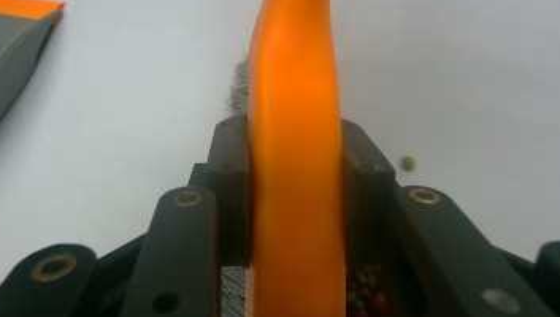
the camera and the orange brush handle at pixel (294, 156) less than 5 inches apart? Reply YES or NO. YES.
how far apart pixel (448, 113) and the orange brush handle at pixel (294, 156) Around 3.0 inches, point to point.
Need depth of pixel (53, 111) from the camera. The depth is 7.0 inches.
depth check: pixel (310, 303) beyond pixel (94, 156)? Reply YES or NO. NO.
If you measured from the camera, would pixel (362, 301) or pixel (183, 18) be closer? Looks like pixel (362, 301).
